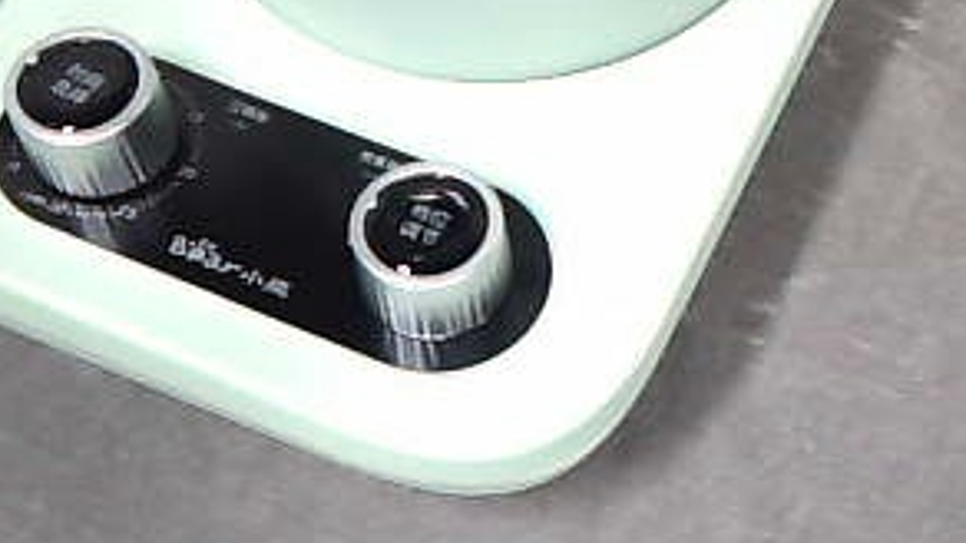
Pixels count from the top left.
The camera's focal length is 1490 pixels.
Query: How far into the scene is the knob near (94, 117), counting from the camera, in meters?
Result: 0.324
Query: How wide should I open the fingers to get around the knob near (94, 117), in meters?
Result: 0.033
